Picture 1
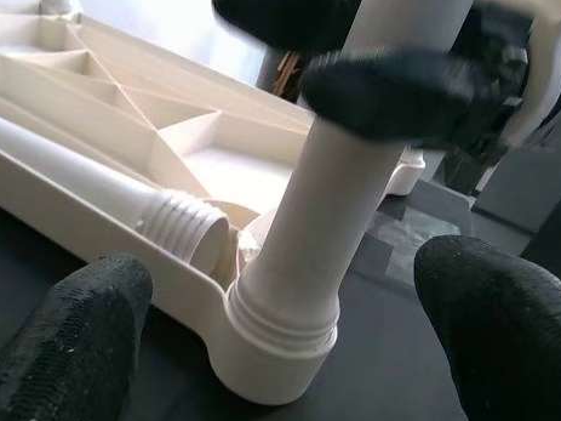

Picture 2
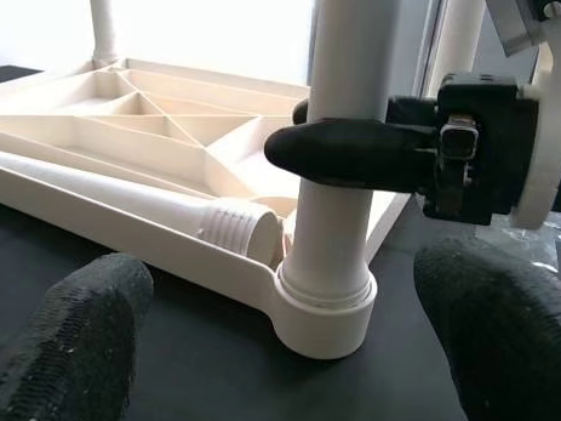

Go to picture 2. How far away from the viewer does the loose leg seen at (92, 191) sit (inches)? 13.2
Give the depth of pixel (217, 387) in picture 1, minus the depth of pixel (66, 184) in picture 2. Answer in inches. -4.8
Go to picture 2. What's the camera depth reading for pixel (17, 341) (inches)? 2.5
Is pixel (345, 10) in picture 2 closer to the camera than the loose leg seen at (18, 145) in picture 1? yes
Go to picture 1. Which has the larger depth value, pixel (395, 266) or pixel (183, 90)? pixel (183, 90)
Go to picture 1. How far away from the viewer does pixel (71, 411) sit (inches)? 2.4
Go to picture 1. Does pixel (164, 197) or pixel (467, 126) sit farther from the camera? pixel (164, 197)
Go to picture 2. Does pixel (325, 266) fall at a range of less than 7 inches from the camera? no
